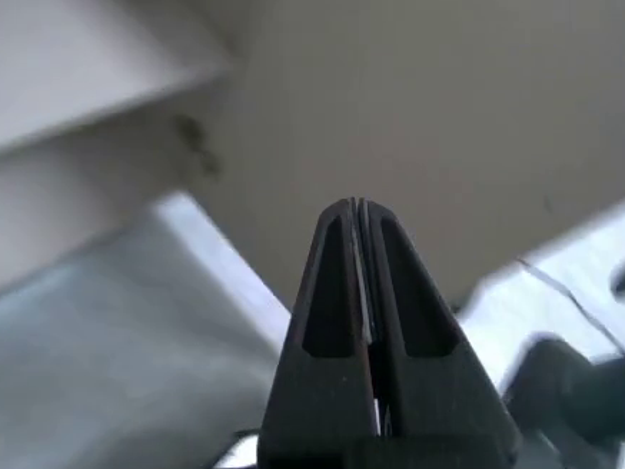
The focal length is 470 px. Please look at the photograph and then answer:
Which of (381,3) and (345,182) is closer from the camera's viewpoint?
(381,3)

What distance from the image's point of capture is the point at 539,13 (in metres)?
0.358

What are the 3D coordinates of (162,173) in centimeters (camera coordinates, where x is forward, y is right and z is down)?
(75.8, -24.4, -9.8)

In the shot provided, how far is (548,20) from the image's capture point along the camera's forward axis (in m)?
0.357

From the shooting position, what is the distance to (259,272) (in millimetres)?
795

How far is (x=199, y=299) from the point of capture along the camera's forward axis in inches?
32.19

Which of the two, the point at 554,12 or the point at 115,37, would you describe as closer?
the point at 554,12

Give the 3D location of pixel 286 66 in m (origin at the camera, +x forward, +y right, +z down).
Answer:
(0.523, -0.029, -0.189)

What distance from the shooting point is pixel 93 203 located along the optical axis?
2.242 ft

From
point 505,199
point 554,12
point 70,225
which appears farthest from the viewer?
point 70,225

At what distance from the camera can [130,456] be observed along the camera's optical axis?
0.684 m

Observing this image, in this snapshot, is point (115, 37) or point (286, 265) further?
point (286, 265)

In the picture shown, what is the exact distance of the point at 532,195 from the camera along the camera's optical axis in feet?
1.448

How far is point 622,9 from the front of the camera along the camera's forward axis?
0.327m

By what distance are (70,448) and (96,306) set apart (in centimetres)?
20.3

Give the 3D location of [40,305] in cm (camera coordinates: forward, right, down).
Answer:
(68.7, -40.1, 10.5)

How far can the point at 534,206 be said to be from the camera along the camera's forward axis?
446mm

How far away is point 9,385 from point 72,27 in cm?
47.4

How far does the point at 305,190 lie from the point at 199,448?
45.6 centimetres

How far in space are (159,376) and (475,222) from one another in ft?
1.785

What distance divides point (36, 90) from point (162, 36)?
0.535 ft

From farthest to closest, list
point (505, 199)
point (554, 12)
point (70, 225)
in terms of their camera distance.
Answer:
point (70, 225) > point (505, 199) > point (554, 12)

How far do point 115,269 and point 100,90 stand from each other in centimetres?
37.2
